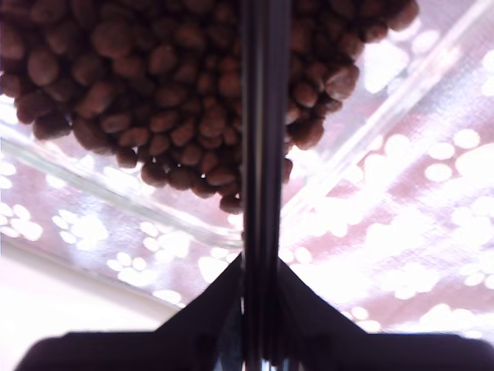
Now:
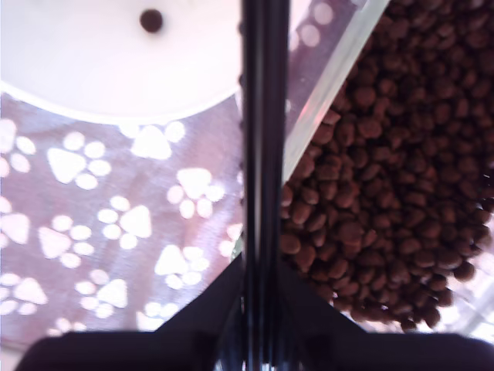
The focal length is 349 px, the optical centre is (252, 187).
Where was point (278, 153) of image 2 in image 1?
moved
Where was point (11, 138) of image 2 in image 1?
out of view
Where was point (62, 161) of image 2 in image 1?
out of view
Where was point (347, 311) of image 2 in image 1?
[139, 170]
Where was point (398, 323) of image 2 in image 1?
[222, 199]
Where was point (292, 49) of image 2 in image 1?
out of view
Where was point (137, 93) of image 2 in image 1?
out of view
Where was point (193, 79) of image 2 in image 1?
out of view
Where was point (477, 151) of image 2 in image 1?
out of view
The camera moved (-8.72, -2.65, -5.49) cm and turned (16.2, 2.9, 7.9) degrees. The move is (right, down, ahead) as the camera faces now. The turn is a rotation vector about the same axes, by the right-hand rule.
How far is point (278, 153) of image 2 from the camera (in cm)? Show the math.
In image 1: it moved, so can't triangulate
Depth by eye ≈ 7.3 cm
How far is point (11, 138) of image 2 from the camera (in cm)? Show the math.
In image 1: out of view, so can't triangulate
Depth by eye ≈ 18.6 cm
